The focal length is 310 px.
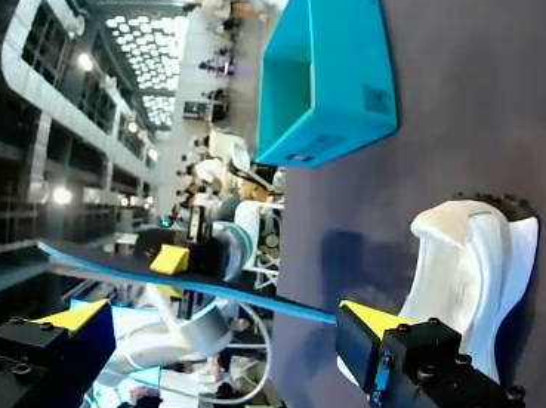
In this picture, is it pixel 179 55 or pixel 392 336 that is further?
pixel 179 55

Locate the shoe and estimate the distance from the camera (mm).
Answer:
(474,259), 191 mm

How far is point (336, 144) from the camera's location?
535 mm

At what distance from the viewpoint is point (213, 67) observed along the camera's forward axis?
6.92m

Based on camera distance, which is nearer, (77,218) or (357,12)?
(357,12)

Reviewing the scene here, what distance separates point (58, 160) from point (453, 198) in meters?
7.89

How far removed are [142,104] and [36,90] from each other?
299.7 centimetres

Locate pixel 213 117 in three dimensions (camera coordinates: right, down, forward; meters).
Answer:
(-1.387, -2.076, 7.165)

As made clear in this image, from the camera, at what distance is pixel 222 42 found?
267.11 inches

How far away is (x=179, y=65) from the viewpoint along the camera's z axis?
685.9 cm

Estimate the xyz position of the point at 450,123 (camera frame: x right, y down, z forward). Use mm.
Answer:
(220, -94, 327)

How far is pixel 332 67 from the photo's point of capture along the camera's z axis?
40.9cm

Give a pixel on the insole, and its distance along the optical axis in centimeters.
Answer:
[175,281], 22.4 centimeters

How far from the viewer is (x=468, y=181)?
0.986 ft

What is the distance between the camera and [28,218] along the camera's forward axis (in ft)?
17.53

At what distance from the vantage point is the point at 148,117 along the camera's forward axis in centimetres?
746.9

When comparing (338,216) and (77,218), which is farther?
(77,218)

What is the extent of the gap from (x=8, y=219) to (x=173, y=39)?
576.4 cm

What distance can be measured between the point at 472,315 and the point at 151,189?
8097 millimetres
